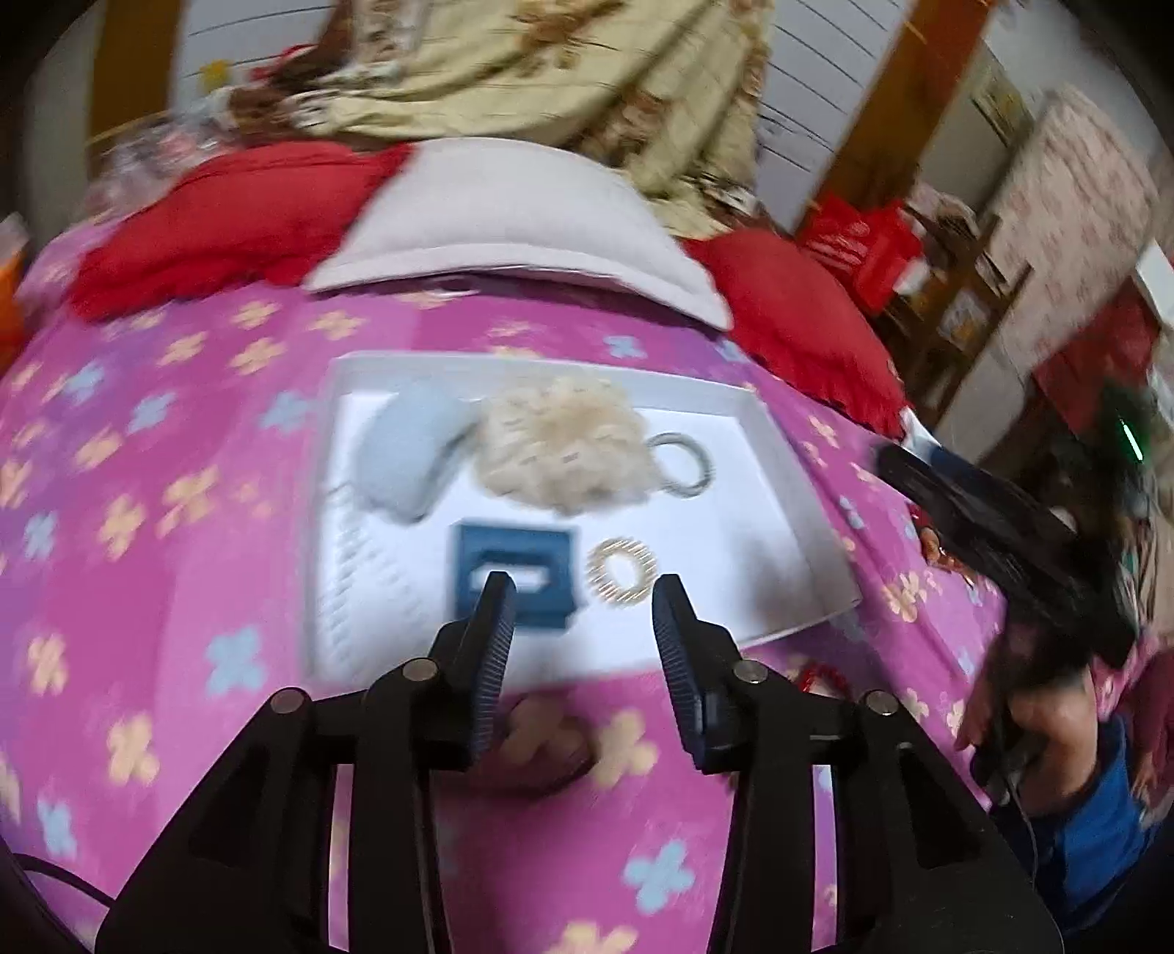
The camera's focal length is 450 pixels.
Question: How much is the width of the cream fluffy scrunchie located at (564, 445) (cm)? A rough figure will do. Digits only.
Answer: 11

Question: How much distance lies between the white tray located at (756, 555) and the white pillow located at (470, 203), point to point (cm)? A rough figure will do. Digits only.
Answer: 39

